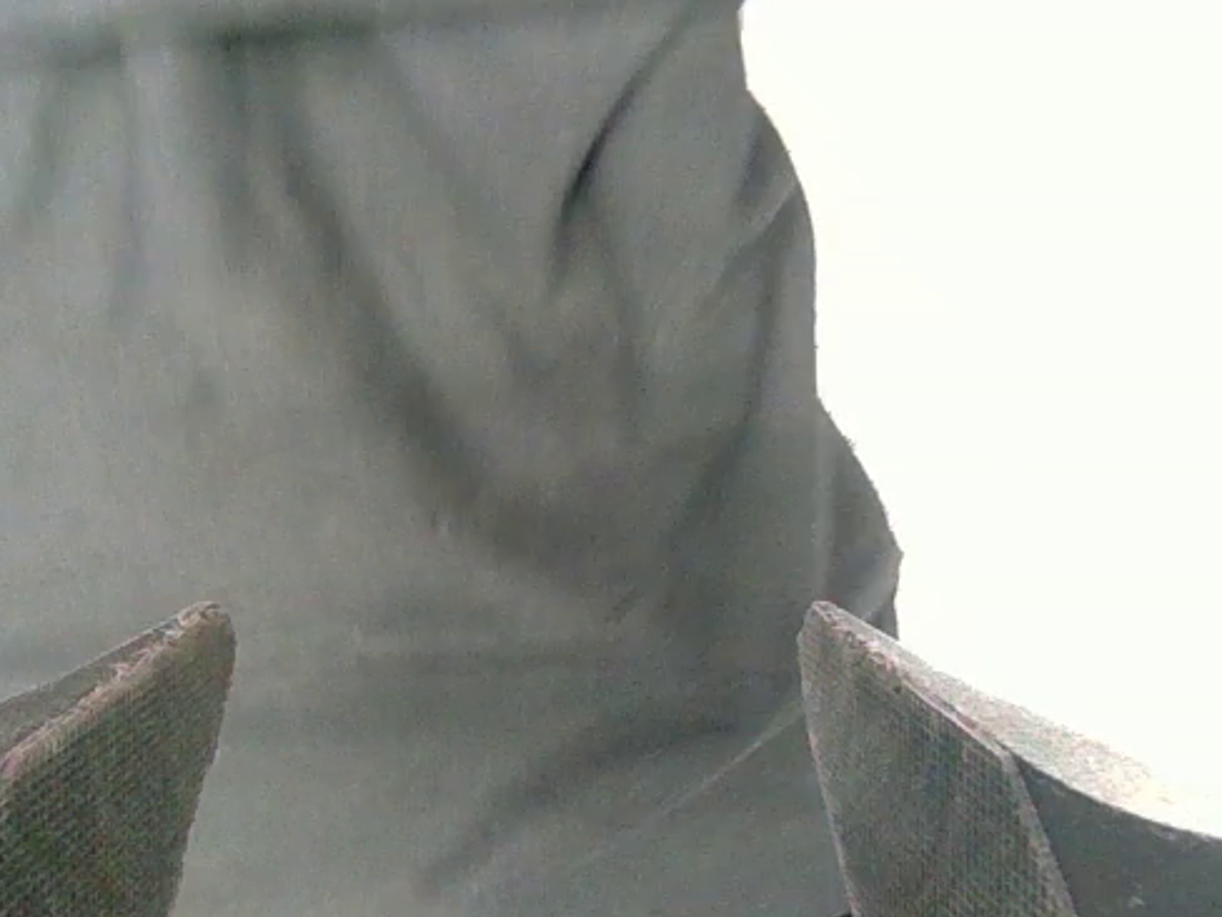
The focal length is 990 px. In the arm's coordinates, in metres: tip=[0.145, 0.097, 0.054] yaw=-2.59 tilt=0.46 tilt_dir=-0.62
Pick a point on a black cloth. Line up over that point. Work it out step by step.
Black cloth: at (474, 592)
Going straight down, the gripper lands at: (555, 512)
Error right in the picture ≈ -0.017 m
Error up in the picture ≈ -0.022 m
Picture right, in the arm's axes = (cos(yaw), sin(yaw)) = (cos(-2.59), sin(-2.59)) = (-0.852, -0.524)
Picture up, in the arm's axes = (-sin(yaw), cos(yaw)) = (0.524, -0.852)
Move = error right × picture right + error up × picture up = -0.017 × (-0.852, -0.524) + (-0.022) × (0.524, -0.852) = (0.003, 0.028) m
Target = tip + move = (0.145, 0.097) + (0.003, 0.028) = (0.148, 0.125) m
Length of the move = √(0.003² + 0.028²) = 0.028 m
Already lined up (within 0.02 m)? 0.028 ≥ 0.02, so no
